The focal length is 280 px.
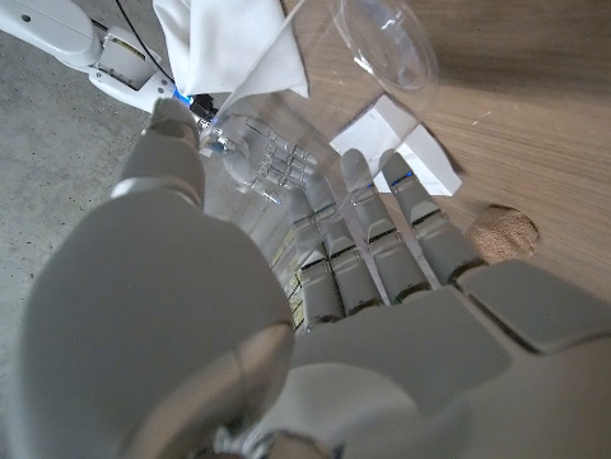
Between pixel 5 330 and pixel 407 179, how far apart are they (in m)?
1.163

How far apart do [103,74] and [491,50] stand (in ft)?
1.609

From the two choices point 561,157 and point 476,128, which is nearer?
point 561,157

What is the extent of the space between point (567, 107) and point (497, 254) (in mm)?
149

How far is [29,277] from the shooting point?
0.826 metres

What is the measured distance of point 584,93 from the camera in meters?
0.133

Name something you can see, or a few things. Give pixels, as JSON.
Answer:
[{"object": "bottle", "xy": [309, 116]}]

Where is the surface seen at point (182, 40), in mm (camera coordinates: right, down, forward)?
(-122, -174, 301)

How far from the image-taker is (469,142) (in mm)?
234

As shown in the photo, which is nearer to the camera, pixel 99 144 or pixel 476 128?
pixel 476 128

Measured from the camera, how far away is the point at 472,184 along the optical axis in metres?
0.284

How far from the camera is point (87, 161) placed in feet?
2.571

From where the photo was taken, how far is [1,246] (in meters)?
0.770

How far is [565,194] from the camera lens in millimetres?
196

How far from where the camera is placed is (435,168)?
26.7 cm

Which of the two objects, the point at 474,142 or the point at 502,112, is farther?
the point at 474,142

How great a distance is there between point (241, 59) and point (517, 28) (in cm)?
25.6

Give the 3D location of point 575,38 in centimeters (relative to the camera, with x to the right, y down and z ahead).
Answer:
(12.1, -7.8, 11.9)
